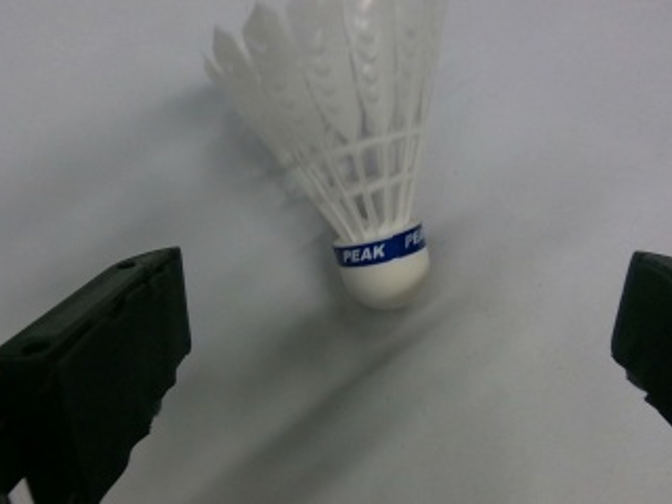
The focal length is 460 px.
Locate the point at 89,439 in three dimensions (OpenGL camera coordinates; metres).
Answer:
(-0.035, -0.026, -0.065)

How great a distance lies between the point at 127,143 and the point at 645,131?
17.1cm

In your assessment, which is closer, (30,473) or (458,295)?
(30,473)

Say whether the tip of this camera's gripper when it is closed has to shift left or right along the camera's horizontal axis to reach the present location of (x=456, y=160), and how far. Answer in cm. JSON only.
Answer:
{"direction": "right", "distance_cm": 2.4}

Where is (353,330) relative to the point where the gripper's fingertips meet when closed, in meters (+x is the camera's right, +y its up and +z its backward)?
(-0.010, -0.017, -0.028)

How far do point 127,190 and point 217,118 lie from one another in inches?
1.36

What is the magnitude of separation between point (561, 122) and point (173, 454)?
161mm

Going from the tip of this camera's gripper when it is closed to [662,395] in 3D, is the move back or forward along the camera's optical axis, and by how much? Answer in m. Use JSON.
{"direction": "back", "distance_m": 0.036}

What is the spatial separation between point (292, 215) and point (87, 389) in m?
0.086

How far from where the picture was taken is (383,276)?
0.119 metres

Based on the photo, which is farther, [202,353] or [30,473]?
[202,353]

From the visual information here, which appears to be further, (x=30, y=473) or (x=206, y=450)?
(x=206, y=450)

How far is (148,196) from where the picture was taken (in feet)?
0.459

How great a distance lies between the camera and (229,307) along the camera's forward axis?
139 millimetres

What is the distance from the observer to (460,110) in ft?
0.485

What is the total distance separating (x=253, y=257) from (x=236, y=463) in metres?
0.061

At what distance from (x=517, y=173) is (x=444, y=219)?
3.0 cm

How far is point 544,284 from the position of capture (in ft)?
0.476

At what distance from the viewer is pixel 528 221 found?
0.146m

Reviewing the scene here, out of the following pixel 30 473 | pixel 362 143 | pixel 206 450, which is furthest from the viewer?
pixel 206 450

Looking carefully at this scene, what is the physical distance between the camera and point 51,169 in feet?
0.455

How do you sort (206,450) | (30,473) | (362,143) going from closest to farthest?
(30,473) < (362,143) < (206,450)

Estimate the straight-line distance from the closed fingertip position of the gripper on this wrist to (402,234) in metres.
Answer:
0.013

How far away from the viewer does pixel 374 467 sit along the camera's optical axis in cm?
13.8

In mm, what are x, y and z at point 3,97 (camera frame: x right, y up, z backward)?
(-98, 46, -139)

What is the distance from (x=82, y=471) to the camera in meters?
0.064

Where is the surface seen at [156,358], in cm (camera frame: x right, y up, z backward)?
(-3.1, -1.9, -8.2)
